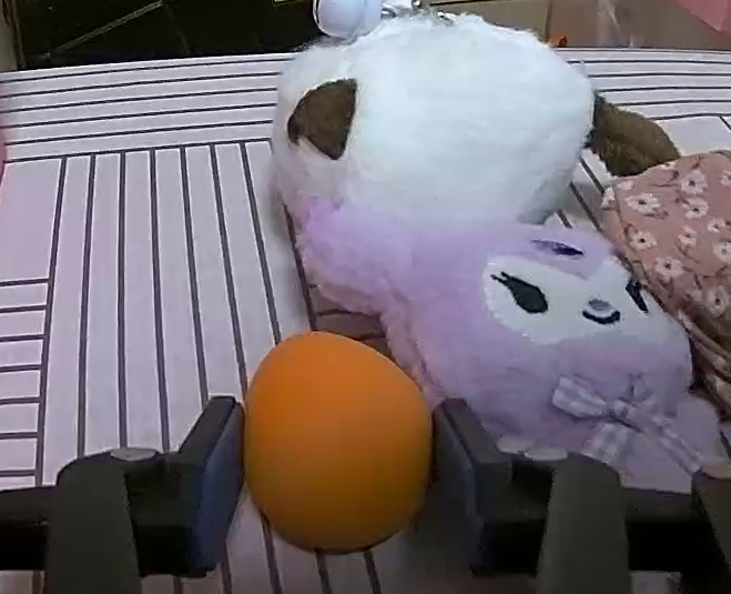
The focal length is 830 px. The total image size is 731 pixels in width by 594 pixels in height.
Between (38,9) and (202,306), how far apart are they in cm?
61.0

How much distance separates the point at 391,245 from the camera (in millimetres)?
186

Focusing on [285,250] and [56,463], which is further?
[285,250]

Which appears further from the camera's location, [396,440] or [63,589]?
[396,440]

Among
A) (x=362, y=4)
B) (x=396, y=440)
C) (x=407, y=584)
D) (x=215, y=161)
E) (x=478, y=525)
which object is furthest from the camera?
(x=215, y=161)

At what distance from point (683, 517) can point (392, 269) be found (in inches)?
3.99

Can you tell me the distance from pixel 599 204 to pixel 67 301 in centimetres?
16.7

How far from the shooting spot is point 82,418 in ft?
0.62

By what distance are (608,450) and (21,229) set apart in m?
0.18

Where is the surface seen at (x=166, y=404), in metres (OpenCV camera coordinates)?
(-0.048, 0.026, 0.196)

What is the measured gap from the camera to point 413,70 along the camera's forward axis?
192 millimetres

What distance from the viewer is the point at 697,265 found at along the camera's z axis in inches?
7.32

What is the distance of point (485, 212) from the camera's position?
195 mm

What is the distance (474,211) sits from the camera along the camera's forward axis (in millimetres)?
194

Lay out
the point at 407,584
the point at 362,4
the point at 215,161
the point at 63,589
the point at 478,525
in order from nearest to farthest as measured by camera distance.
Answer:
the point at 63,589 → the point at 478,525 → the point at 407,584 → the point at 362,4 → the point at 215,161

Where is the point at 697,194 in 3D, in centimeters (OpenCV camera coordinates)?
(8.4, -2.4, 19.6)

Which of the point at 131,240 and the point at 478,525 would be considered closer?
the point at 478,525

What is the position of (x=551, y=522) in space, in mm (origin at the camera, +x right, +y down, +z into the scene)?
(21, 26, 91)

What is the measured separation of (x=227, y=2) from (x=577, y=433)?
701 millimetres

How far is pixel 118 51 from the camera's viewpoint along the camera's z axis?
755 millimetres

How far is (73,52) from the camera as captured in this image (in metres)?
0.74

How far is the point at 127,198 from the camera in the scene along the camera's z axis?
250 millimetres

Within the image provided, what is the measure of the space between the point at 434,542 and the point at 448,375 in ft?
0.12
